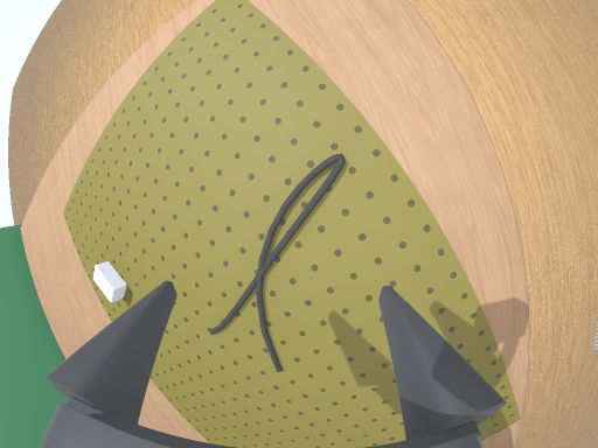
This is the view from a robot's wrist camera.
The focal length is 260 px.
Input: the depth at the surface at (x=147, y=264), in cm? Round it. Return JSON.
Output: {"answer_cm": 26}
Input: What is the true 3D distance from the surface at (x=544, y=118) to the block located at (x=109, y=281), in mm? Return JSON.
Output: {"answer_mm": 1453}
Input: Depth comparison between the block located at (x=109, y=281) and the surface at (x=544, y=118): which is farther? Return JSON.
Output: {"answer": "surface at (x=544, y=118)"}
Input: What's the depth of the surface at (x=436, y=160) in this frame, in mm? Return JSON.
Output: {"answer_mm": 173}
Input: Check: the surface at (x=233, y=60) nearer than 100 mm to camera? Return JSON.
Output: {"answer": false}
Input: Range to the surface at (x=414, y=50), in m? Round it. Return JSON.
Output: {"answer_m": 0.16}
